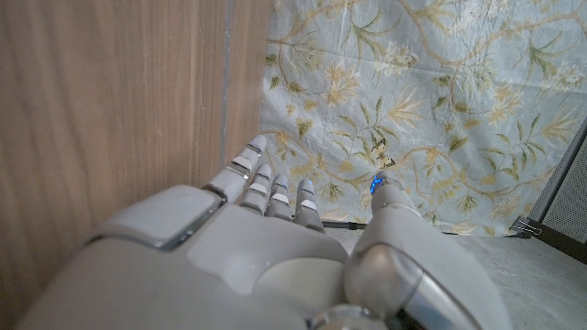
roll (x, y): Not in view.
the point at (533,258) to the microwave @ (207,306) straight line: Microwave not found.
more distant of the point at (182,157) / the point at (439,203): The point at (439,203).
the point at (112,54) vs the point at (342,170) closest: The point at (112,54).
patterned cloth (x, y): (423,102)
